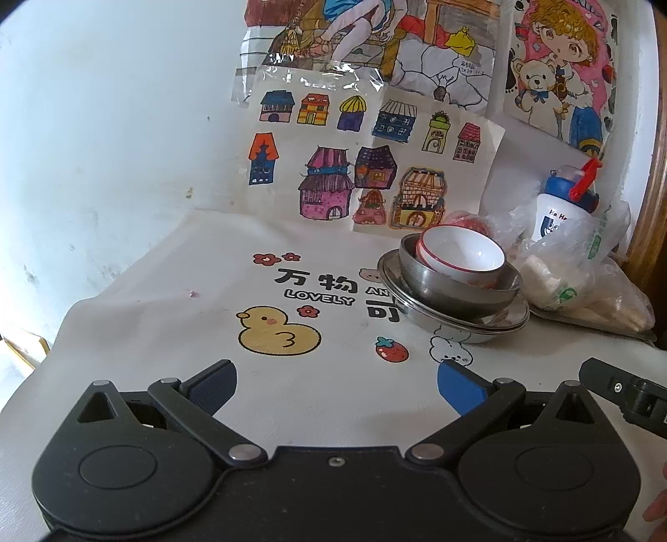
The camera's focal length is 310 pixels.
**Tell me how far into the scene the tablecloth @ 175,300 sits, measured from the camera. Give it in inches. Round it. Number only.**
10

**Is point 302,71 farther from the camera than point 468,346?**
yep

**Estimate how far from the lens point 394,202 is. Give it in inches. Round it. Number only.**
18

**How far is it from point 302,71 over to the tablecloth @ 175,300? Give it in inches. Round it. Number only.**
14

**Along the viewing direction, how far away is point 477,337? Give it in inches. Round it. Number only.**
10

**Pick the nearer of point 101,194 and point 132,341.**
point 132,341

